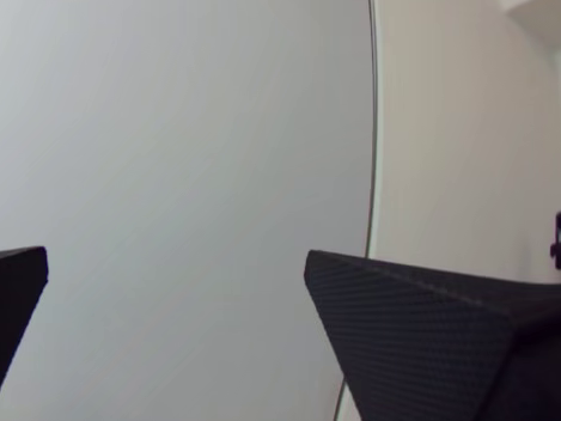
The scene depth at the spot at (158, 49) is 57.4 centimeters.
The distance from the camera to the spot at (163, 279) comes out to 57.0 centimeters.
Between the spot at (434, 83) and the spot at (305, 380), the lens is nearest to the spot at (305, 380).
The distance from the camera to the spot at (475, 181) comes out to 91.4 centimeters.
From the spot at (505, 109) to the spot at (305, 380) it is 86.8 centimeters.
